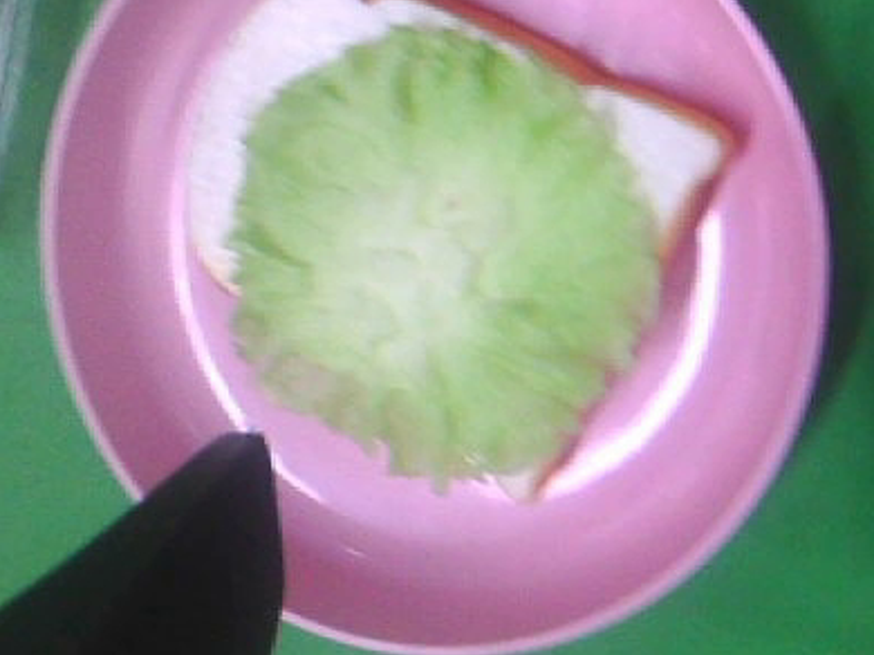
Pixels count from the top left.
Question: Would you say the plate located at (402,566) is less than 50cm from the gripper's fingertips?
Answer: Yes.

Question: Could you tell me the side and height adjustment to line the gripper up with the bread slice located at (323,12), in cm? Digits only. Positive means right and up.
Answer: [-5.8, 1.7]

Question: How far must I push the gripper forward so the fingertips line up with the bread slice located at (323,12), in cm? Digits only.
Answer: 18.0

